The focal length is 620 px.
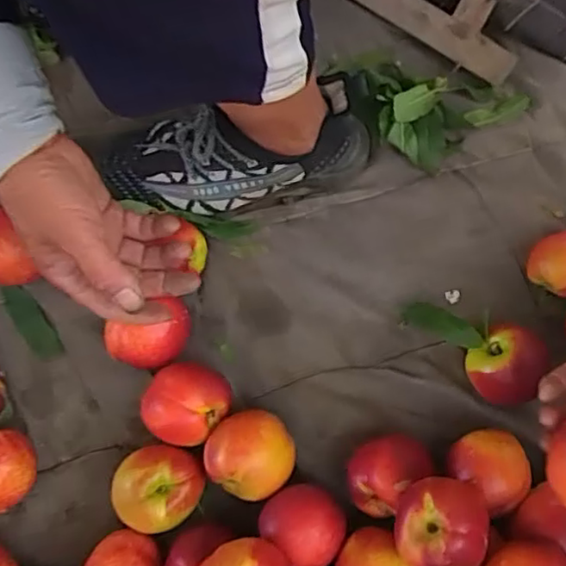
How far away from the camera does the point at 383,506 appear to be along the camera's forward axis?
0.446 m

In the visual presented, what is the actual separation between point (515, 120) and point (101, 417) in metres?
0.444

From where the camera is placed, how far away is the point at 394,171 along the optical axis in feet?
1.837

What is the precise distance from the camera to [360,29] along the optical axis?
60.8 cm

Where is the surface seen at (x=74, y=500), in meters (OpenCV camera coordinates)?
(-0.161, 0.175, 0.520)

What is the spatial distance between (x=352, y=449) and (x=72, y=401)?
0.239 metres

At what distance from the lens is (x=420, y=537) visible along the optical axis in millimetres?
381

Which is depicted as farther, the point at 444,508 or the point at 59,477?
the point at 59,477

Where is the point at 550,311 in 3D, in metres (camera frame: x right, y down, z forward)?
(0.233, 0.025, 0.501)

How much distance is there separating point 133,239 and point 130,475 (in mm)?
170

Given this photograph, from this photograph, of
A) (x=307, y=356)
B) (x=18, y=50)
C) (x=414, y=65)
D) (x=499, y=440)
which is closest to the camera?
(x=18, y=50)

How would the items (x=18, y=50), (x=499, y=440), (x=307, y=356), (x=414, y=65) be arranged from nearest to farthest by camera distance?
(x=18, y=50) < (x=499, y=440) < (x=307, y=356) < (x=414, y=65)

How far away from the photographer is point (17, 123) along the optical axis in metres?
0.380

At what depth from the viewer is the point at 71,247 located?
38.4 cm

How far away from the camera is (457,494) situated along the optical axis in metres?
0.389

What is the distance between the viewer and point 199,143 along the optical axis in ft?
1.678

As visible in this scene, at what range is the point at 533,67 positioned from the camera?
1.834 ft

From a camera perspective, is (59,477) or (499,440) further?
(59,477)

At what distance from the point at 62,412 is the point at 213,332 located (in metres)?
0.138

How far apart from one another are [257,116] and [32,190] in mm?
147

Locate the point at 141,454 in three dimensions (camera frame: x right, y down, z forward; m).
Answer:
(-0.100, 0.129, 0.477)

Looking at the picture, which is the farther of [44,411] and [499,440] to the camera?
[44,411]

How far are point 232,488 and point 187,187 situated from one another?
0.250 meters
